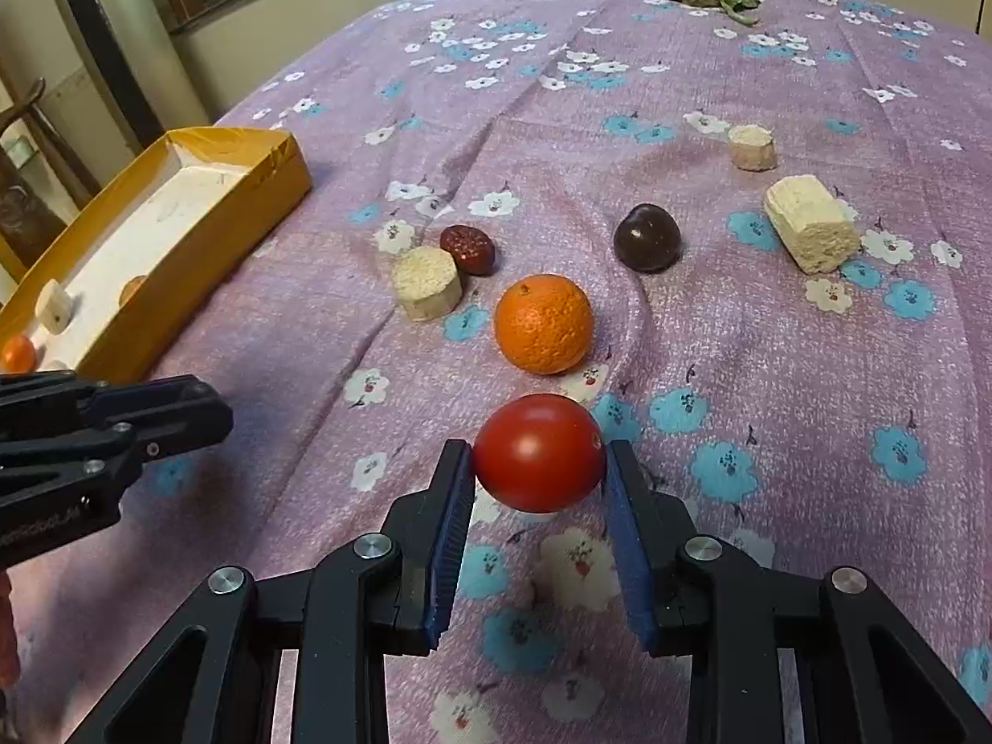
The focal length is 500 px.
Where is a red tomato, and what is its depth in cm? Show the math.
Pixel: (539, 462)
Edges: (523, 395), (552, 512)
Apparent size = √((552 - 523)² + (512 - 395)²) = 121 px
Physical size ≈ 2.8 cm
Depth = focal length × physical size / apparent size = 500 × 2.8 / 121 = 11.6 cm
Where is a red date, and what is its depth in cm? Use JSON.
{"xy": [467, 248], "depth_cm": 20.3}
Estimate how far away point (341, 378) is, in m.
0.19
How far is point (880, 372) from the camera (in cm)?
14.6
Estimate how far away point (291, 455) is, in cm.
17.0
